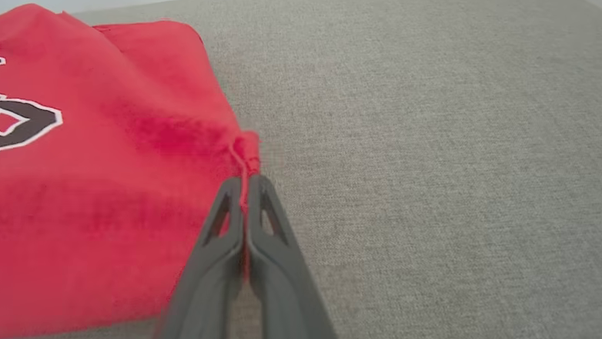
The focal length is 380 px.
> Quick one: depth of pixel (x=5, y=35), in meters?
The depth is 0.234 m.
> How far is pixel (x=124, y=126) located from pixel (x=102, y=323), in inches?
It comes to 3.6 in.
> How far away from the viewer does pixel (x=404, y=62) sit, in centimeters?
That's 25.9 cm.
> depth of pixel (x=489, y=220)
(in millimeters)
Depth: 171 mm.
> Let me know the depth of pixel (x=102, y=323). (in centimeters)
It's 13.3 cm away.
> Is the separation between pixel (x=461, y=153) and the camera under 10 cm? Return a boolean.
False
